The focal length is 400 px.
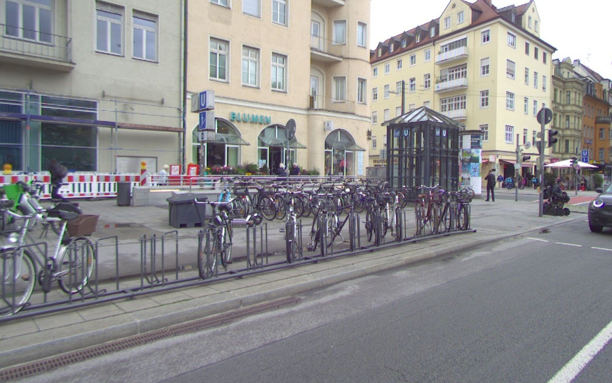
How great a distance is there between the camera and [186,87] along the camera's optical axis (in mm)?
20249

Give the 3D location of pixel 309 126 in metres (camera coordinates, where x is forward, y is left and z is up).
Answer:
(25.33, -0.22, 4.01)

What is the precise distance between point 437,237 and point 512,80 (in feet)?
139

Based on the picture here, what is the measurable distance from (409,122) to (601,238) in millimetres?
8837

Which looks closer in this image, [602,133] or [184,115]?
[184,115]

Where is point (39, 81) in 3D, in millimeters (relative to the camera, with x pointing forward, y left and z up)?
(16407, 10839, 4328)

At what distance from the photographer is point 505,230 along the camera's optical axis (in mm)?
10346

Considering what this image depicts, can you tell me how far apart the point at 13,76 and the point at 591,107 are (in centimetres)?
7538

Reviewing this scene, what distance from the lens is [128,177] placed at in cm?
1753

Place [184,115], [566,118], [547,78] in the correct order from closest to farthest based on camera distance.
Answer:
[184,115]
[547,78]
[566,118]

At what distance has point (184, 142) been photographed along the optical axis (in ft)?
63.4

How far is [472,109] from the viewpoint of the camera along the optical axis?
147 feet

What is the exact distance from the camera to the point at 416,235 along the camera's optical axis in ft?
28.2

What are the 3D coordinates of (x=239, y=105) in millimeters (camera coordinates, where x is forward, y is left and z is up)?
(22231, 3681, 4605)

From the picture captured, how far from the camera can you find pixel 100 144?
17.9 meters

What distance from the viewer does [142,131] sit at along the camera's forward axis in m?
19.0

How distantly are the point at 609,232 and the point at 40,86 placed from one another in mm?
20403

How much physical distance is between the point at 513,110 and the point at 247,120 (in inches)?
1364

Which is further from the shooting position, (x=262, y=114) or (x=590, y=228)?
(x=262, y=114)

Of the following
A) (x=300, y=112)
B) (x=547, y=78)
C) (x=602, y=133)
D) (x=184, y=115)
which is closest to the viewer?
(x=184, y=115)

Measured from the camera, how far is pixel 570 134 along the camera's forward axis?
54.7 meters

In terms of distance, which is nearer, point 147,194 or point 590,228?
point 590,228

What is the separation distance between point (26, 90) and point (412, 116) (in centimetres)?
1520
